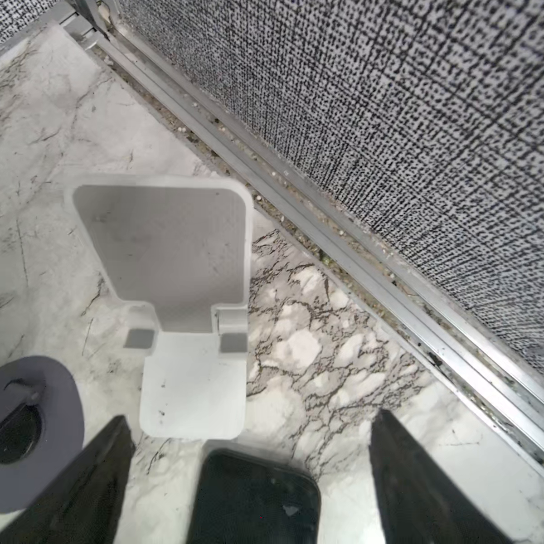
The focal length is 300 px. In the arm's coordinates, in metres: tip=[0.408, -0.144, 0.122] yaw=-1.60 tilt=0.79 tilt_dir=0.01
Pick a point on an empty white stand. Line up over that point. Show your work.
Empty white stand: at (180, 263)
Spot straight below the gripper: (242, 401)
Gap right in the picture ≈ -0.023 m
Gap up in the picture ≈ 0.057 m
Picture right, in the arm's axes = (cos(yaw), sin(yaw)) = (cos(-1.60), sin(-1.60)) = (-0.029, -1.000)
Picture up, in the arm's axes = (-sin(yaw), cos(yaw)) = (1.000, -0.029)
Move = gap right · picture right + gap up · picture up = -0.023 · (-0.029, -1.000) + 0.057 · (1.000, -0.029) = (0.058, 0.021) m
New position = tip + move = (0.408, -0.144) + (0.058, 0.021) = (0.466, -0.123) m
Distance to move = √(0.058² + 0.021²) = 0.062 m
Lined up already (within 0.02 m)? 0.062 ≥ 0.02, so no
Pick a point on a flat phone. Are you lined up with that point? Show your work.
Flat phone: at (255, 499)
Spot straight below the gripper: (242, 401)
Gap right in the picture ≈ 0.007 m
Gap up in the picture ≈ -0.051 m
Picture right, in the arm's axes = (cos(yaw), sin(yaw)) = (cos(-1.60), sin(-1.60)) = (-0.029, -1.000)
Picture up, in the arm's axes = (-sin(yaw), cos(yaw)) = (1.000, -0.029)
Move = gap right · picture right + gap up · picture up = 0.007 · (-0.029, -1.000) + (-0.051) · (1.000, -0.029) = (-0.051, -0.006) m
New position = tip + move = (0.408, -0.144) + (-0.051, -0.006) = (0.357, -0.150) m
Distance to move = √((-0.051)² + (-0.006)²) = 0.051 m
Lined up (within 0.02 m)? 0.051 ≥ 0.02, so no
